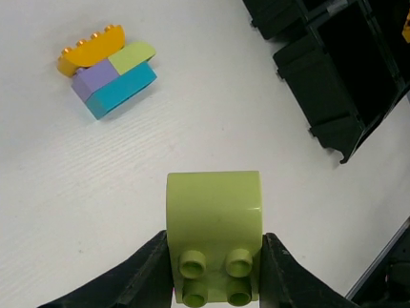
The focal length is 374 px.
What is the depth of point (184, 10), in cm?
41.5
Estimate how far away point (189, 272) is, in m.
0.126
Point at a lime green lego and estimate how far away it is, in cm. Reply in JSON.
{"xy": [214, 222], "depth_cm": 12.0}
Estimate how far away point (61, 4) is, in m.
0.341
